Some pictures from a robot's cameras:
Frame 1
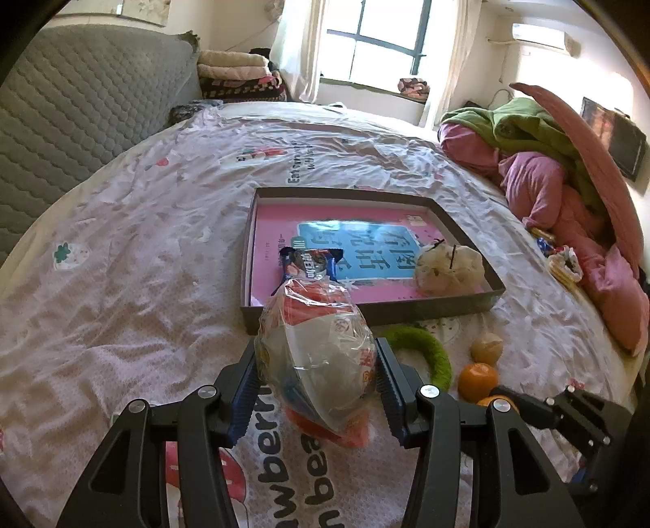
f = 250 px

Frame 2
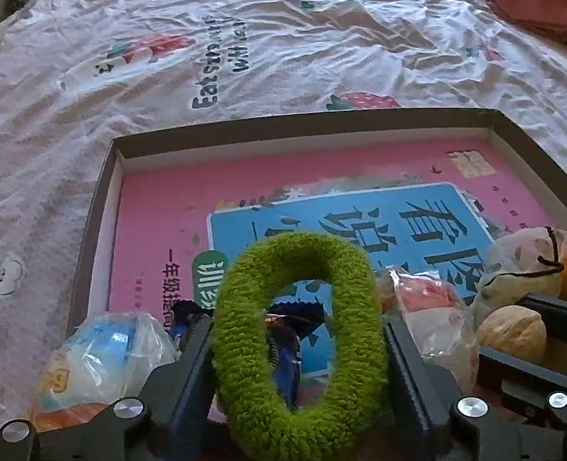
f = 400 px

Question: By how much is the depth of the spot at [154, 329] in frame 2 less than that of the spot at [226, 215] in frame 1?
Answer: 21.5cm

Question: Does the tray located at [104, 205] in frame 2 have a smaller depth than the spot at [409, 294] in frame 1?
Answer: yes

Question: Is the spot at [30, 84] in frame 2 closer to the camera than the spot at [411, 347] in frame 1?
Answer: no

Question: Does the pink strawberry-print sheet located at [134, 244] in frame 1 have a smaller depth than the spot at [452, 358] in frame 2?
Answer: no

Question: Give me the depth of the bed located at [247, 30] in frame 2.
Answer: roughly 46.6cm

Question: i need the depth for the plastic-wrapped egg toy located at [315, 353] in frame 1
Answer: roughly 8.7cm

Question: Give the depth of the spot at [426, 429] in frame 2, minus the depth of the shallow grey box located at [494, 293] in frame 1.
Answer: -17.6cm

